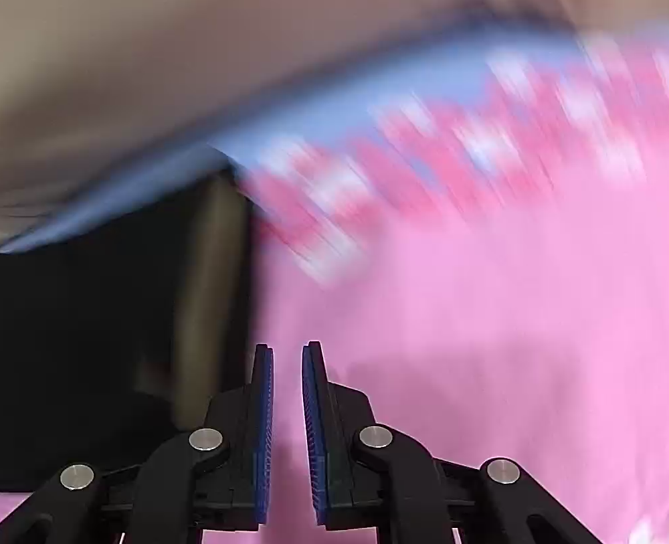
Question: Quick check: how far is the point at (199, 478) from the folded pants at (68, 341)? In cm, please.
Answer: 18.0 centimetres

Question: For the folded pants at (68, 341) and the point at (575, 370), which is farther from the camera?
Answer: the folded pants at (68, 341)

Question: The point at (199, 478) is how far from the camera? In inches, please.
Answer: 2.8 inches

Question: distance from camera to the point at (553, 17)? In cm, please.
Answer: 27.0 centimetres

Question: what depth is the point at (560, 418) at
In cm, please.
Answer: 14.3 centimetres

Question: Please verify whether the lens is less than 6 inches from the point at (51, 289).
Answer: no

